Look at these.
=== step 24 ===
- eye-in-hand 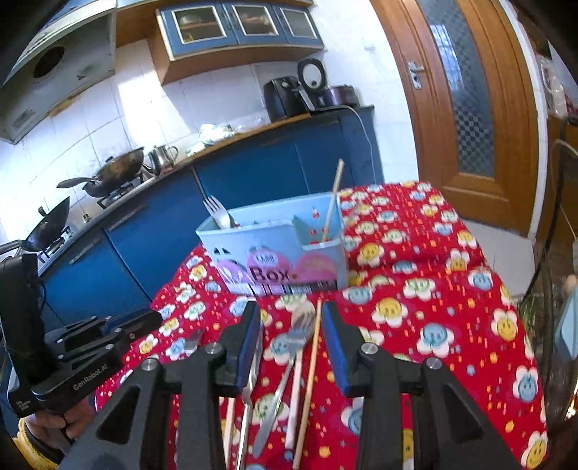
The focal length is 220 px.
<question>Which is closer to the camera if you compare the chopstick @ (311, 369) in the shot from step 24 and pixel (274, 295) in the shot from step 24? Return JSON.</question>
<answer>{"result": "chopstick @ (311, 369) in the shot from step 24"}</answer>
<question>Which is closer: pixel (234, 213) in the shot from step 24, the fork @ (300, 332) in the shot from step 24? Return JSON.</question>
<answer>{"result": "fork @ (300, 332) in the shot from step 24"}</answer>
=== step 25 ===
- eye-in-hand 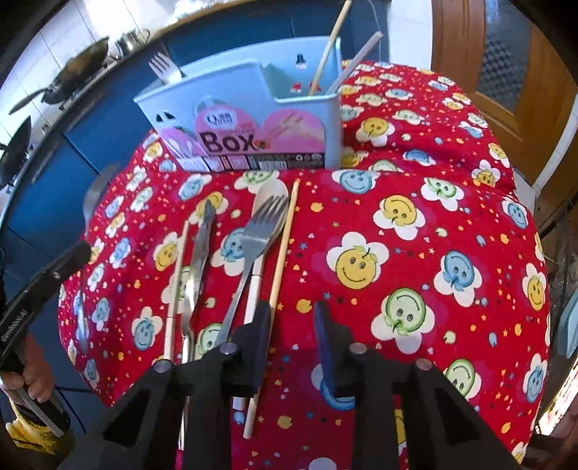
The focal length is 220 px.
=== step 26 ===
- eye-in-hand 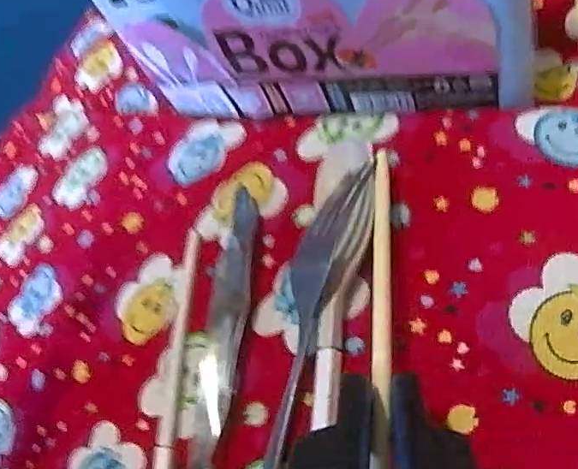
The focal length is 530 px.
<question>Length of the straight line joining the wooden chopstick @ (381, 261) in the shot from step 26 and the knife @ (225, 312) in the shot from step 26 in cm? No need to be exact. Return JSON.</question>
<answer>{"result_cm": 6}</answer>
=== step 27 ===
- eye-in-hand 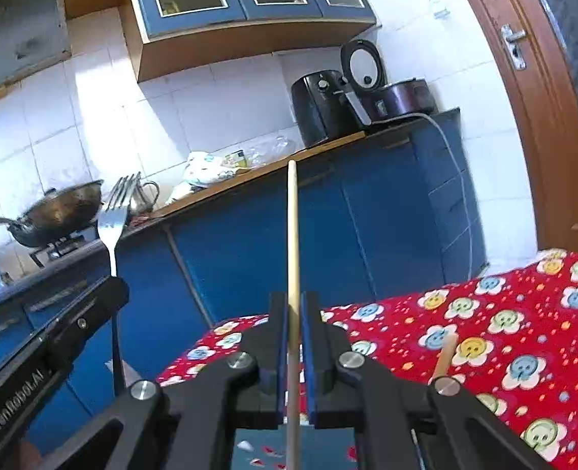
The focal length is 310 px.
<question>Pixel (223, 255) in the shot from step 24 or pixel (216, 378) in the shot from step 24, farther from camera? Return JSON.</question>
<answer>{"result": "pixel (223, 255) in the shot from step 24"}</answer>
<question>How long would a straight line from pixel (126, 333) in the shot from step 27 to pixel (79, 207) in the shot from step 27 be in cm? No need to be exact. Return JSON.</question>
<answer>{"result_cm": 36}</answer>
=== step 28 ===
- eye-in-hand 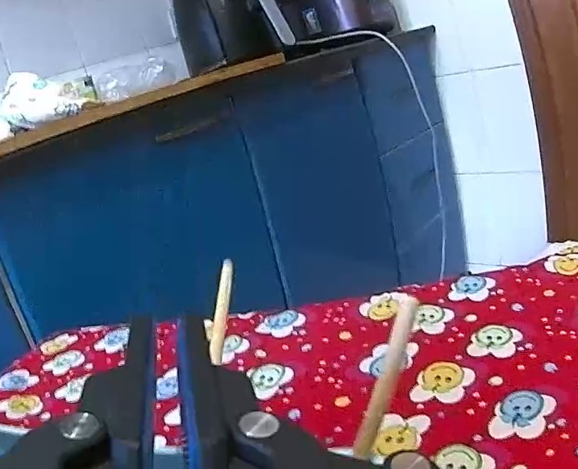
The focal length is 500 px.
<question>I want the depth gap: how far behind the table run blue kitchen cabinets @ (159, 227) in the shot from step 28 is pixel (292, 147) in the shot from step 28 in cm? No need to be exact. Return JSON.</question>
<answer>{"result_cm": 20}</answer>
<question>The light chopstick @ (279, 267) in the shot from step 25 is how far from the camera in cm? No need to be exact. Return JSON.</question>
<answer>{"result_cm": 14}</answer>
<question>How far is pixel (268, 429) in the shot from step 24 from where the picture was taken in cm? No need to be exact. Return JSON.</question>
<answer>{"result_cm": 15}</answer>
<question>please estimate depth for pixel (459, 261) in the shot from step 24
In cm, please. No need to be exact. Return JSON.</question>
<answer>{"result_cm": 25}</answer>
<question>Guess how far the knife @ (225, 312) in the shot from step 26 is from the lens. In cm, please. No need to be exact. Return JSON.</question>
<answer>{"result_cm": 19}</answer>
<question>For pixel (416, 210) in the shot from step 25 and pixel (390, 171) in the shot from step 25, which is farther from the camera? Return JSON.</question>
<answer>{"result": "pixel (390, 171) in the shot from step 25"}</answer>
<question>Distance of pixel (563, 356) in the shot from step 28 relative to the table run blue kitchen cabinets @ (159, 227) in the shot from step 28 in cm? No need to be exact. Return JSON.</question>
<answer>{"result_cm": 62}</answer>
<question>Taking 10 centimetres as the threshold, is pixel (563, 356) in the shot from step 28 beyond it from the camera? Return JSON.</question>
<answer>{"result": true}</answer>
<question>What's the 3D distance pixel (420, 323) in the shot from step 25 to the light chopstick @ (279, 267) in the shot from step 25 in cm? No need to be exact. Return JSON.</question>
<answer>{"result_cm": 10}</answer>
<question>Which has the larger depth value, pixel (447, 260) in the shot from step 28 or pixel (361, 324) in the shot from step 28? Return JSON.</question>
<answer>{"result": "pixel (447, 260) in the shot from step 28"}</answer>
